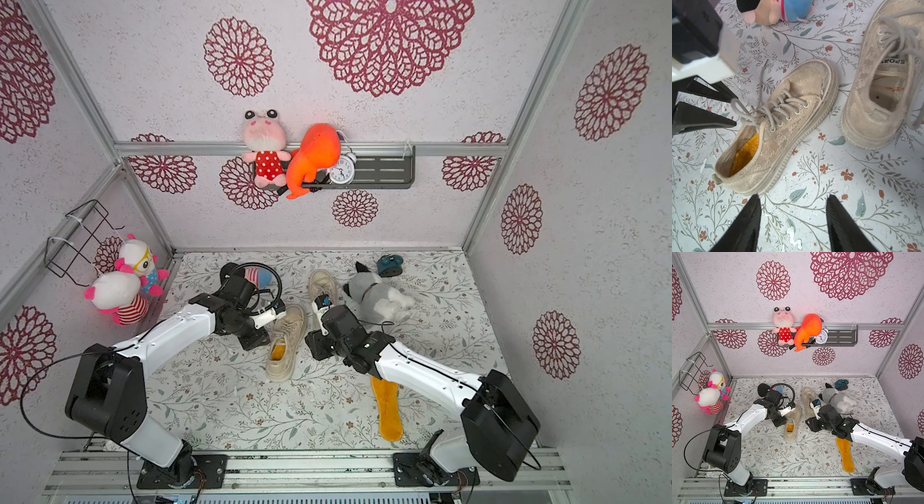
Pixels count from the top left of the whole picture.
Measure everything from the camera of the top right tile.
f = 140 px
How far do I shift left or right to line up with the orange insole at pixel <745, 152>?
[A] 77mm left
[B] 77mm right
A

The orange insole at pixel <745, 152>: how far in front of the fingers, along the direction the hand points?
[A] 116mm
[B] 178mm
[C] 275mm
A

